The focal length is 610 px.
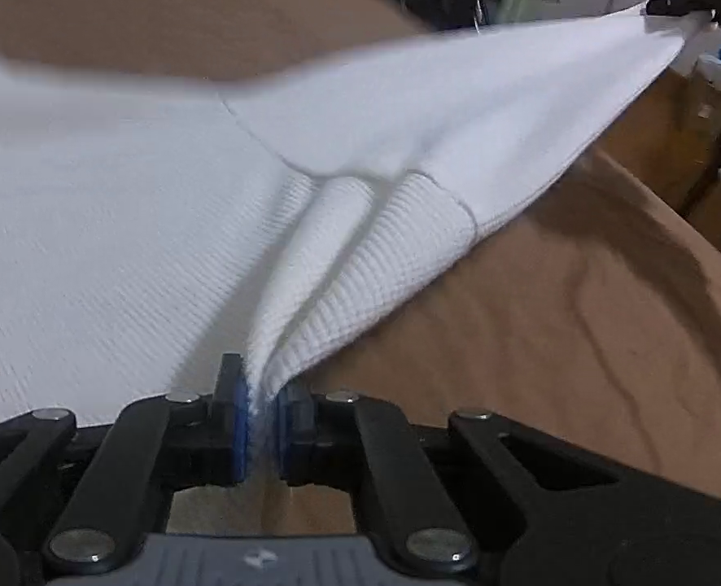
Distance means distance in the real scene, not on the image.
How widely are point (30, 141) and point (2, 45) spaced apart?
0.17m

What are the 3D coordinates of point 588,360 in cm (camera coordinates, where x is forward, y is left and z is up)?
(37.7, -14.9, -4.5)

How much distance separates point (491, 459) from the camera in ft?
0.28

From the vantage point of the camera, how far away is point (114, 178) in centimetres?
36.3

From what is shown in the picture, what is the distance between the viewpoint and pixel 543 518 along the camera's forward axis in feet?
0.23

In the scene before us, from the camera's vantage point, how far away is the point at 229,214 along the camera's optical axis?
0.36 m

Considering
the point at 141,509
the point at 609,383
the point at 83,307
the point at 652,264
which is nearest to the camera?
the point at 141,509

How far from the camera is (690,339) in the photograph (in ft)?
1.37

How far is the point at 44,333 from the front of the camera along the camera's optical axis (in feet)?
0.90

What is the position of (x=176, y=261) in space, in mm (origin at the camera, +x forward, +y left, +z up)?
(330, 102, 17)

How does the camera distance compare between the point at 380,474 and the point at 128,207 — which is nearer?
the point at 380,474

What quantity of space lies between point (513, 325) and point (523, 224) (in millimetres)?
110

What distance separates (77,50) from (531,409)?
0.46m

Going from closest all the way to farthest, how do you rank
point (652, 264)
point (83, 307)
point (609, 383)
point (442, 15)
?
point (83, 307), point (609, 383), point (652, 264), point (442, 15)

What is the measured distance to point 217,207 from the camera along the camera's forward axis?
1.202ft

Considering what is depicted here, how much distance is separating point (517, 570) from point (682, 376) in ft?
1.29

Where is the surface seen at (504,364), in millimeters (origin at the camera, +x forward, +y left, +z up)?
(355, -86, -42)

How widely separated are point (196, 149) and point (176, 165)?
0.02 m

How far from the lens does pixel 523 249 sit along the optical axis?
43.7cm

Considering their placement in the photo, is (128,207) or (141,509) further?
(128,207)

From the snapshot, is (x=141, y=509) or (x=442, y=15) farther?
(x=442, y=15)

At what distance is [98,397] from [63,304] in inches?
2.39

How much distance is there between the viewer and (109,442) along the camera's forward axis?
8.4 cm
